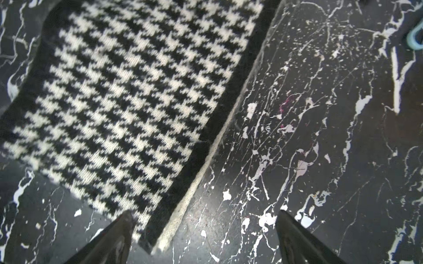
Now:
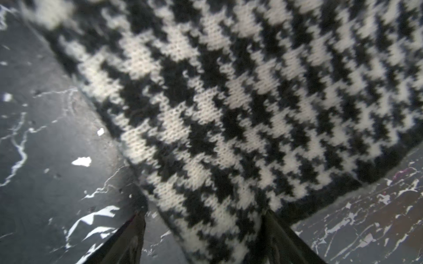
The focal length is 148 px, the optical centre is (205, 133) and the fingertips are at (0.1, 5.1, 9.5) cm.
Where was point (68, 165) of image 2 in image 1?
[73, 218]
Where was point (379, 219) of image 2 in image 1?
[298, 146]
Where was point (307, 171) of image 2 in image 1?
[173, 155]
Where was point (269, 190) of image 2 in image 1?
[157, 177]
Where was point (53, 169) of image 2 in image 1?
[68, 223]
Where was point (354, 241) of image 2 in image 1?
[288, 174]
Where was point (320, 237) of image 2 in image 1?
[250, 186]
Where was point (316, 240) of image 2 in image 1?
[248, 190]
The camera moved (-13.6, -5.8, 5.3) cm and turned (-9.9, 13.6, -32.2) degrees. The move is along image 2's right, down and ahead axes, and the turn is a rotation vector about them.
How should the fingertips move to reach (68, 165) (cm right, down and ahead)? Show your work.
In image 1: (73, 218)
Lens distortion: small
Corrected for the turn = (73, 218) rotated by (9.9, -13.6, 32.2) degrees = (-28, 95)
Disparity in x = -28 - 68 = -96 px
Pixels from centre = -28 - 205 = -233 px
Depth = (focal length × move right - pixels from centre × move ahead) / disparity = (148 × (-13.6) - (-233) × 5.3) / (-96) = (-2012.8 - (-1234.9)) / (-96) = -777.9 / (-96) = 8.1 cm
Right of the camera ≈ -7.5 cm
Down from the camera ≈ 1.6 cm
From the fingertips = (right, down, depth) - fingertips = (-7.5, 1.6, 8.1) - (0.1, 5.1, 9.5) = (-7.6, -3.5, -1.4) cm
Would the fingertips close on that exact spot? no
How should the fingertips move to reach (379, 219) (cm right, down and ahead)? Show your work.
In image 1: (298, 146)
Lens distortion: small
Corrected for the turn = (298, 146) rotated by (9.9, -13.6, 32.2) degrees = (243, 154)
Disparity in x = 243 - 379 = -136 px
Pixels from centre = 243 - 205 = 38 px
Depth = (focal length × move right - pixels from centre × move ahead) / disparity = (148 × (-13.6) - 38 × 5.3) / (-136) = (-2012.8 - 201.4) / (-136) = -2214.2 / (-136) = 16.3 cm
Right of the camera ≈ 19.2 cm
Down from the camera ≈ 8.9 cm
From the fingertips = (right, down, depth) - fingertips = (19.2, 8.9, 16.3) - (0.1, 5.1, 9.5) = (19.1, 3.8, 6.8) cm
Would the fingertips close on that exact spot? no
